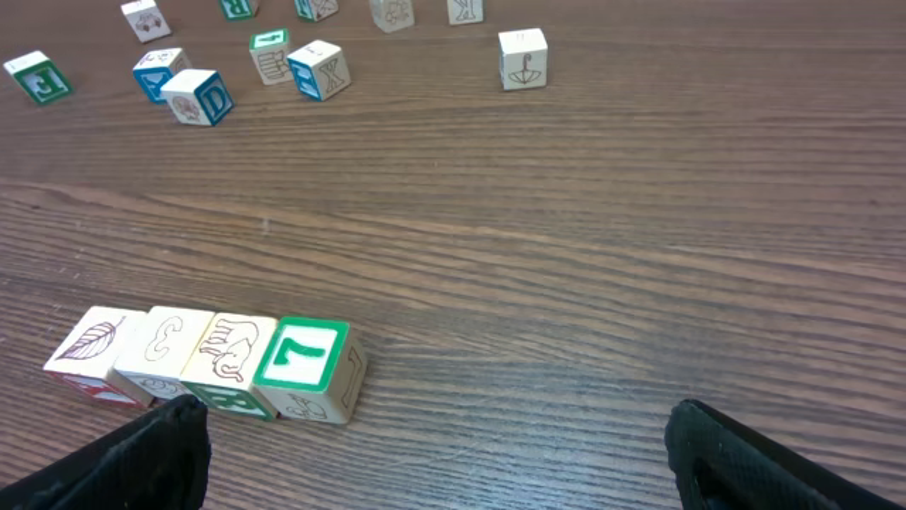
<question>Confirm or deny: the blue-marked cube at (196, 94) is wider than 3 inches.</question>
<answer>No</answer>
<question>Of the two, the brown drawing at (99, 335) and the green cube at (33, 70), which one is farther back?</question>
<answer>The green cube</answer>
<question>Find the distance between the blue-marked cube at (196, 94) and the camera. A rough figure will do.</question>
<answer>13 inches</answer>
